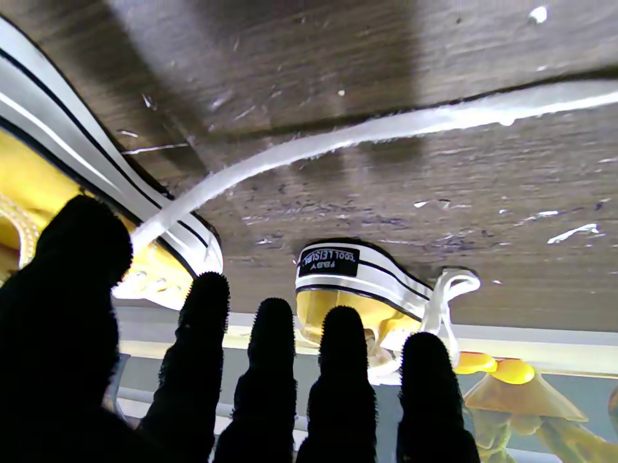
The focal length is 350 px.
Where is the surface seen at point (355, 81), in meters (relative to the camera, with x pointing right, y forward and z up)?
(0.014, 0.120, 0.048)

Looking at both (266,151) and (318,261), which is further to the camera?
(318,261)

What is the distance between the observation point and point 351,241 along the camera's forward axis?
0.790ft

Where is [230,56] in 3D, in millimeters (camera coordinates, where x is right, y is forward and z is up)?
(-25, 111, 55)

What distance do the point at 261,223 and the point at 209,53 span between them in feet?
0.424

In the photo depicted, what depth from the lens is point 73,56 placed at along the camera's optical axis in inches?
4.33

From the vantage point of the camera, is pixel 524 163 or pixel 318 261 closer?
pixel 524 163

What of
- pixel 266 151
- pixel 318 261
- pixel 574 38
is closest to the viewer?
pixel 574 38

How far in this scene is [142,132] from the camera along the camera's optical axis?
0.145 meters

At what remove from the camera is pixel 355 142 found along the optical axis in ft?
0.473

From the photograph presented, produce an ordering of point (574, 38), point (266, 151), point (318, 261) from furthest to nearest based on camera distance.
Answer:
point (318, 261), point (266, 151), point (574, 38)

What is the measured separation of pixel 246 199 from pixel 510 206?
0.440 feet

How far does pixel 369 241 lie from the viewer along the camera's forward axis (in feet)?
0.797

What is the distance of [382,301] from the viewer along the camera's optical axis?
0.236 m

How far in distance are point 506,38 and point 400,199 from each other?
0.091 meters

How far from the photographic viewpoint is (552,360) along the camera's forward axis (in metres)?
0.439

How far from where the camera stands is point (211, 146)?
155 mm

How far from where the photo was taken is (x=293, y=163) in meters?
0.162

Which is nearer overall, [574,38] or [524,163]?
[574,38]

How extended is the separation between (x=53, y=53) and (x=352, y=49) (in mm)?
98

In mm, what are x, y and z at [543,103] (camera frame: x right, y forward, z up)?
(73, 125, 40)

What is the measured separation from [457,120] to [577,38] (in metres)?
0.037

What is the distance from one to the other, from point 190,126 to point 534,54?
0.115 m
